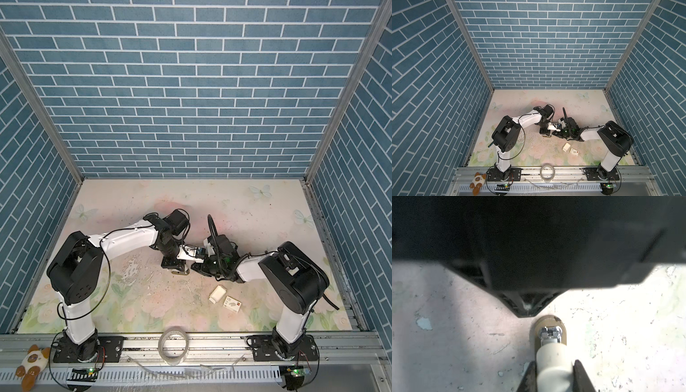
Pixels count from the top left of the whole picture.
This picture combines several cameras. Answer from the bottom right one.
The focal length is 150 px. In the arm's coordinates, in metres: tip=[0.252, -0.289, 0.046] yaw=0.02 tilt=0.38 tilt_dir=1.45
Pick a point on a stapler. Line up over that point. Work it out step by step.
Stapler: pixel (549, 333)
Spot straight below the gripper: (552, 368)
Error right in the picture ≈ -0.002 m
Error up in the picture ≈ 0.013 m
Picture right, in the arm's axes = (cos(yaw), sin(yaw)) = (cos(0.02), sin(0.02)) = (1.000, 0.020)
Picture up, in the arm's axes = (-sin(yaw), cos(yaw)) = (-0.020, 1.000)
Move = error right × picture right + error up × picture up = -0.002 × (1.000, 0.020) + 0.013 × (-0.020, 1.000) = (-0.002, 0.013) m
New position = tip + move = (0.252, -0.289) + (-0.002, 0.013) = (0.250, -0.276) m
Distance to move = √((-0.002)² + 0.013²) = 0.013 m
Lined up to begin with (within 0.02 m)? 0.013 < 0.02, so yes
